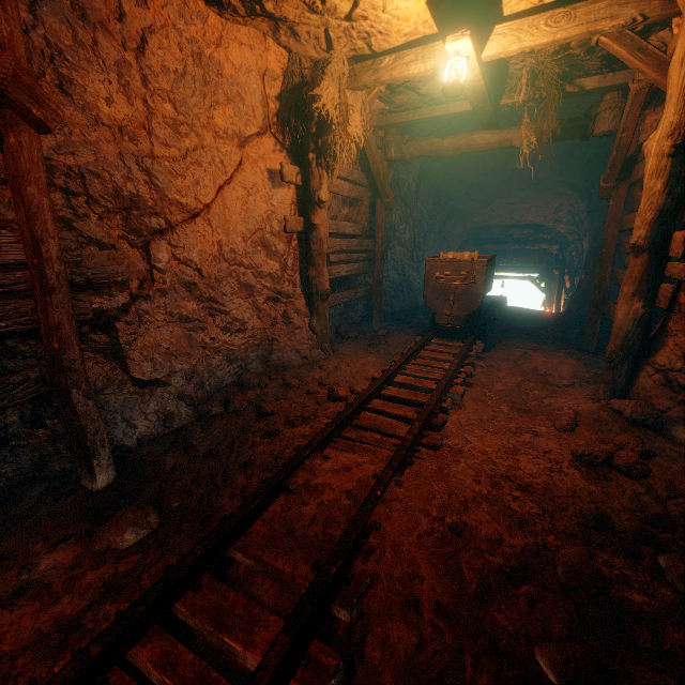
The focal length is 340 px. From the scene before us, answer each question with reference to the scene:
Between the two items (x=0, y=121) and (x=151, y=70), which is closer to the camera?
(x=0, y=121)

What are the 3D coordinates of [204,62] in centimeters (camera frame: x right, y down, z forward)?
(-155, -316, 387)

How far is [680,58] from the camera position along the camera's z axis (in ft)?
10.2

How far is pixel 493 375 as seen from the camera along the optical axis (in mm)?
5430

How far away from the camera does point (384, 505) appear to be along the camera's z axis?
7.78 ft

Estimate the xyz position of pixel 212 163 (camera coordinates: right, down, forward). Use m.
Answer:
(-1.60, -2.20, 4.21)

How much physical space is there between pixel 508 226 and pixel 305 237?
1179cm

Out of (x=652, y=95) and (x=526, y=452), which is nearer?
(x=526, y=452)

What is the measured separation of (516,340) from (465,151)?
12.6 feet

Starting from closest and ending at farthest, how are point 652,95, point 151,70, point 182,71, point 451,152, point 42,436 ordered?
point 42,436 < point 151,70 < point 182,71 < point 652,95 < point 451,152

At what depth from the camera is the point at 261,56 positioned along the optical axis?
173 inches

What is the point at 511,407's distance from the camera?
4195 mm

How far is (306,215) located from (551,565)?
502 cm

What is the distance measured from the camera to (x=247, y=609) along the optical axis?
174cm

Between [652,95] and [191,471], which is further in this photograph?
[652,95]

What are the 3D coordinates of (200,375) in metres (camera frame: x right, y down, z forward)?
(-1.78, 0.41, 4.29)

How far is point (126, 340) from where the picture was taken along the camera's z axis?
3.49 m

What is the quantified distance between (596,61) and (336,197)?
4.28 m

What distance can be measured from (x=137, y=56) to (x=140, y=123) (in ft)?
1.92

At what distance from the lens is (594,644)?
1.72 m

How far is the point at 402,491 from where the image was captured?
2.51m

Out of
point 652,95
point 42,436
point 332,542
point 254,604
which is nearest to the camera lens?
point 254,604

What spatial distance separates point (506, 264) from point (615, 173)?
14.2 metres
